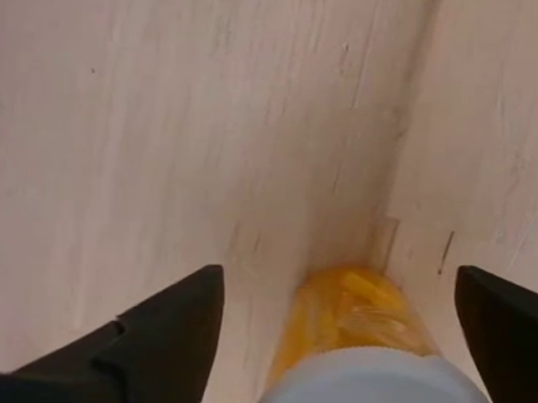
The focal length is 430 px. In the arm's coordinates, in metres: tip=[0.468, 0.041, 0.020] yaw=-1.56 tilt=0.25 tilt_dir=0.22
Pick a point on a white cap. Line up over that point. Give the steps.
White cap: pixel (362, 395)
Spot straight below the gripper: (347, 281)
Gap right in the picture ≈ 0.001 m
Gap up in the picture ≈ -0.005 m
Picture right, in the arm's axes = (cos(yaw), sin(yaw)) = (cos(-1.56), sin(-1.56)) = (0.011, -1.000)
Picture up, in the arm's axes = (-sin(yaw), cos(yaw)) = (1.000, 0.011)
Move = gap right · picture right + gap up · picture up = 0.001 · (0.011, -1.000) + (-0.005) · (1.000, 0.011) = (-0.005, -0.001) m
Target = tip + move = (0.468, 0.041) + (-0.005, -0.001) = (0.463, 0.040) m
Length of the move = √((-0.005)² + (-0.001)²) = 0.005 m
Lined up before the move (within 0.02 m)? 0.005 < 0.02, so yes
